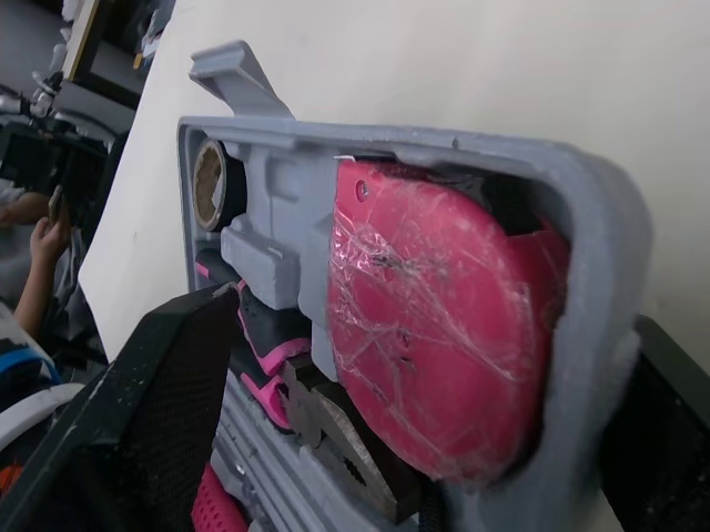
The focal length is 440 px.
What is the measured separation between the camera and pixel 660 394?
0.199ft

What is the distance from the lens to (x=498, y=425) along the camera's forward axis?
62 millimetres

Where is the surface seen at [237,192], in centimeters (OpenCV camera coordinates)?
(-4.2, -2.8, 15.6)

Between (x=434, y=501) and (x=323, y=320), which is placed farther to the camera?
(x=323, y=320)

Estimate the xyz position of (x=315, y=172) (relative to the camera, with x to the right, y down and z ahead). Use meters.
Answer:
(-0.011, -0.027, 0.118)

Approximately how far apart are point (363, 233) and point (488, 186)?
25 mm

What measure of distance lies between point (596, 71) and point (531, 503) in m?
0.107

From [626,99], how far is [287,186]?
9.3 centimetres

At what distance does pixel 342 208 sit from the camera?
0.282 feet

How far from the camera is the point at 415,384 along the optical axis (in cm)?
7.4

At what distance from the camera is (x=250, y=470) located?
174 millimetres

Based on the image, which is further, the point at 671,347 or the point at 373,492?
the point at 373,492

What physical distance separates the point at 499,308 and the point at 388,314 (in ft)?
0.077

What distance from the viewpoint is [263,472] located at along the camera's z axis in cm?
16.5

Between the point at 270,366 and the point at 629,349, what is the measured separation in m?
0.104

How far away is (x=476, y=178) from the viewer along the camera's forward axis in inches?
2.71

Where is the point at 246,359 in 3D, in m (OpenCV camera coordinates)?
(-0.038, 0.032, 0.153)

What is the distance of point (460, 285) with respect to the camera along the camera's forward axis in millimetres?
63

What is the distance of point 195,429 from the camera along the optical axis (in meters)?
0.074

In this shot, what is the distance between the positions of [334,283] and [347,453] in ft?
0.152

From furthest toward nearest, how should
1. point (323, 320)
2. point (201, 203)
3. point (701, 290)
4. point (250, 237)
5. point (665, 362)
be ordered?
point (201, 203) > point (250, 237) > point (323, 320) > point (701, 290) > point (665, 362)

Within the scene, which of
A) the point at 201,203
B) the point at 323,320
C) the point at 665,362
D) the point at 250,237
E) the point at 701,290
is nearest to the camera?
the point at 665,362

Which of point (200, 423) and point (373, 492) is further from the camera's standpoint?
point (373, 492)
